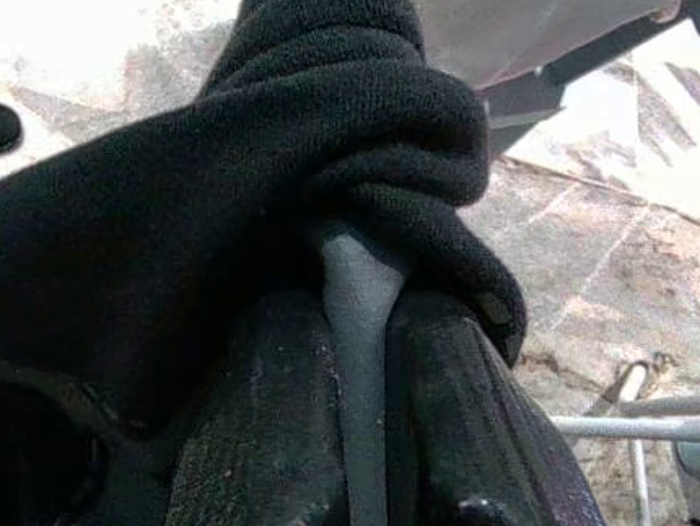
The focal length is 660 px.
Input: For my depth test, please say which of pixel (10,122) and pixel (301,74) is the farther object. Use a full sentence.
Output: Of pixel (10,122) and pixel (301,74), the more remote from the camera is pixel (10,122).
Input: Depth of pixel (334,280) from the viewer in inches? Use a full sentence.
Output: Looking through the camera, pixel (334,280) is about 3.1 inches away.
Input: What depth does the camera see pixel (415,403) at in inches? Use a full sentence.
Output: The distance from the camera to pixel (415,403) is 2.6 inches.
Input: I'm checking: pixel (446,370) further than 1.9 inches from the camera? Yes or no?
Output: yes
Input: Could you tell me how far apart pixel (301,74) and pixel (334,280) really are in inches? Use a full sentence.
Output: The Euclidean distance from pixel (301,74) to pixel (334,280) measures 1.1 inches.
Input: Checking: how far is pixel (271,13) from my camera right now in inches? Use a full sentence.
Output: The camera sees pixel (271,13) at a depth of 4.0 inches.
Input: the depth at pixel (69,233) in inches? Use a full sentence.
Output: The distance from the camera to pixel (69,233) is 3.4 inches.
